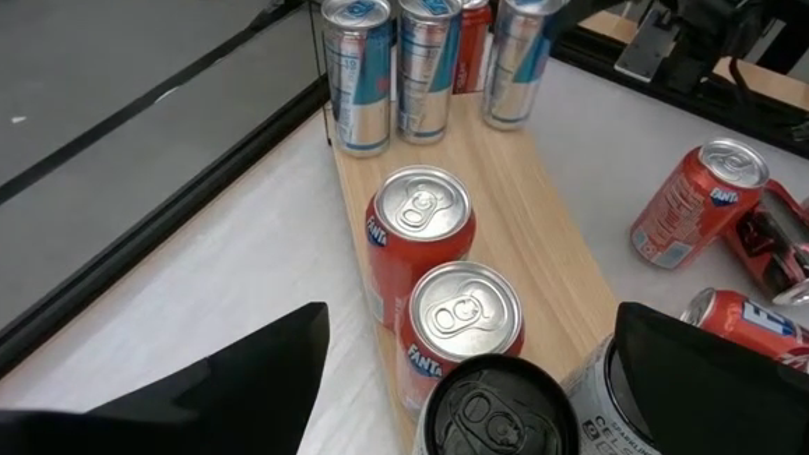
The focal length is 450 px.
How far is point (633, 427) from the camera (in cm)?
15.8
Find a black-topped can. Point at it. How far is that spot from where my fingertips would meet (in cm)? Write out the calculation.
Where the fingertips would meet: at (469, 320), depth ≈ 11.0 cm
Black-topped can: at (496, 422), depth ≈ 15.7 cm
Forward = object depth - fingertip depth = 15.7 - 11.0 = 4.7 cm
Right of the fingertips ≈ 1.4 cm
Down from the fingertips ≈ 4.4 cm
Total distance = sqrt(forward^2 + right^2 + down^2) = sqrt(4.7^2 + 1.4^2 + 4.4^2) = 6.6 cm
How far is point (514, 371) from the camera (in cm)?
16.7
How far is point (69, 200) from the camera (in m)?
1.511
